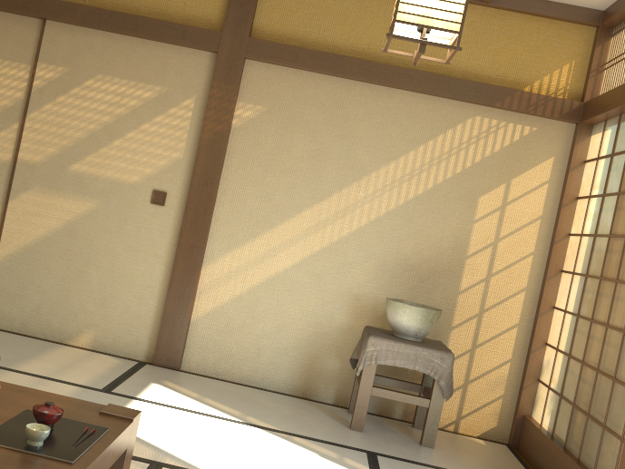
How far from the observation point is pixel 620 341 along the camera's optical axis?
427cm

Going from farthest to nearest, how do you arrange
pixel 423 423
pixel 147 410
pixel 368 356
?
pixel 423 423, pixel 368 356, pixel 147 410

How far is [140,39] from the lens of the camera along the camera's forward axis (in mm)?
5620

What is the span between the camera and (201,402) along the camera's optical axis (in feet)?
15.8

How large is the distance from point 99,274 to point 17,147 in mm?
1083

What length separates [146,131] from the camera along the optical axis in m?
5.62

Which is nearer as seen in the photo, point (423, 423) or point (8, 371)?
point (8, 371)

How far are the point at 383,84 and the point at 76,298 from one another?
103 inches

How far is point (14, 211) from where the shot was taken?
564 centimetres

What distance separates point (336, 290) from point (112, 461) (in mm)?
3039

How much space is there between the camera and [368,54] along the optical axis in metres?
5.59

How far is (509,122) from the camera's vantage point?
5.58 meters

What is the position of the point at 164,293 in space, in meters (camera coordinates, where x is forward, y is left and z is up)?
(5.63, 1.04, -0.42)

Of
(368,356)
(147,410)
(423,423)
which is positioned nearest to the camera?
(147,410)

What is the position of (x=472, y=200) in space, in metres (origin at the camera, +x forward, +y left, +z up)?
(5.59, -1.09, 0.24)

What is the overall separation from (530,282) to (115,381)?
112 inches

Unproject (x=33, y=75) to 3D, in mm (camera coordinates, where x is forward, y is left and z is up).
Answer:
(5633, 1995, 1134)

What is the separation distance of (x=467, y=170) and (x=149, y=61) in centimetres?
235

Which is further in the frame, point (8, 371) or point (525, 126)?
point (525, 126)

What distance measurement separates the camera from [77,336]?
5.64 metres

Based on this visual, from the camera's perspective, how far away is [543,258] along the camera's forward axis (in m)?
5.58

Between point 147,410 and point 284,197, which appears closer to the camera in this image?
point 147,410

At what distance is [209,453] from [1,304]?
8.33ft
